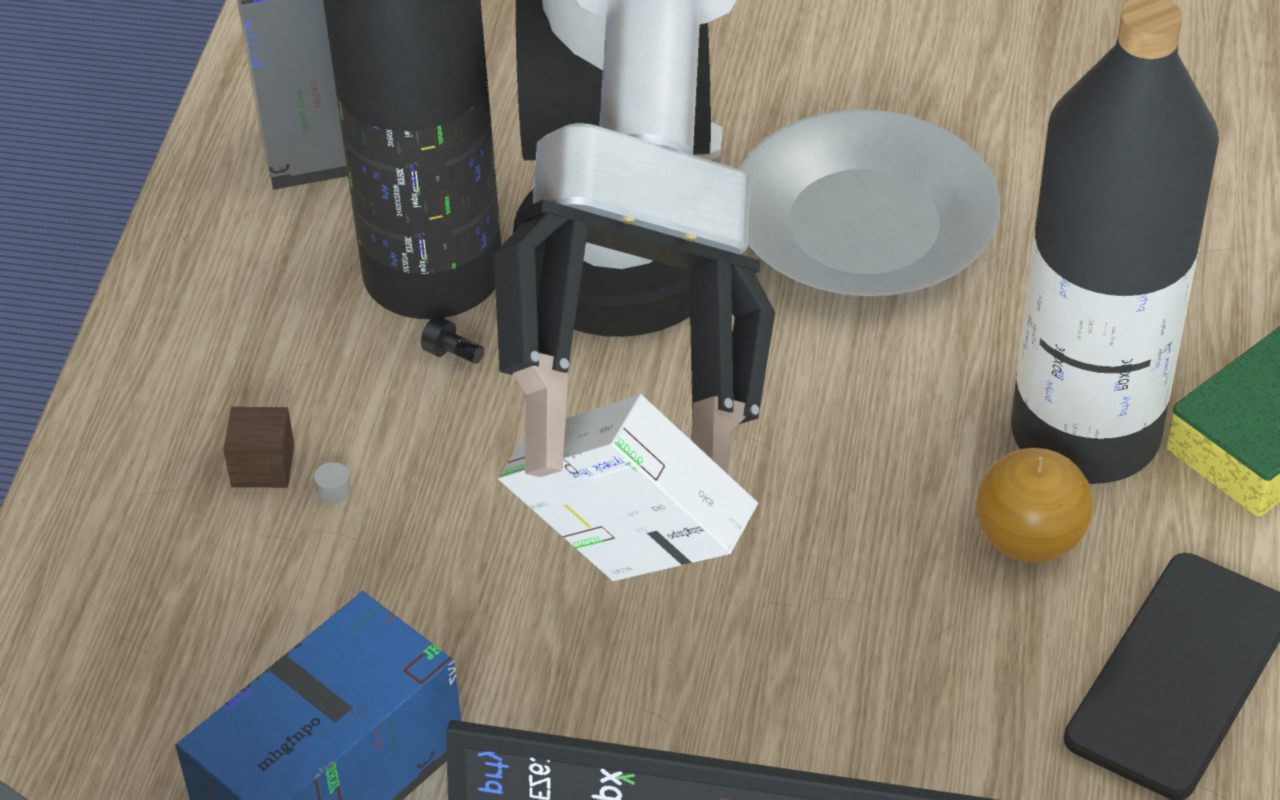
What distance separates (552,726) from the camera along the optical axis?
1416 mm

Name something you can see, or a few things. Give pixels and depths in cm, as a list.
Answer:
- block (259, 447): 150.8 cm
- cap (332, 482): 151.5 cm

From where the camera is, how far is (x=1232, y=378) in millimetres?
1521

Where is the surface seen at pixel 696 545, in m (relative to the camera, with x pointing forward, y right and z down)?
(1.137, 0.024, 0.062)

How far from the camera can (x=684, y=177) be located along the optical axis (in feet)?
3.89

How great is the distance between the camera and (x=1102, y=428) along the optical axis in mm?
1484

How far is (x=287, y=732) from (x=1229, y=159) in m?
0.74

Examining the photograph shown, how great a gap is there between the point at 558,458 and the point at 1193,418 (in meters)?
0.51

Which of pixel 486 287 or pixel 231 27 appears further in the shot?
pixel 231 27

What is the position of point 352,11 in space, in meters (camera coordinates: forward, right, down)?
(1.449, -0.157, -0.213)

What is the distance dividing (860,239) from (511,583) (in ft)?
1.11

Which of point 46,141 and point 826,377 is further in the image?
point 46,141

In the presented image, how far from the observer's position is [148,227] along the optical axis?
5.502 feet

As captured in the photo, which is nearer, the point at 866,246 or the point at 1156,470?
the point at 1156,470

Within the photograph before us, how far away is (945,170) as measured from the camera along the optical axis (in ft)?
5.51

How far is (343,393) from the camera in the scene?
5.181ft

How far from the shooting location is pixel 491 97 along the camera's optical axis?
5.749 ft

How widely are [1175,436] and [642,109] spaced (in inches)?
18.93
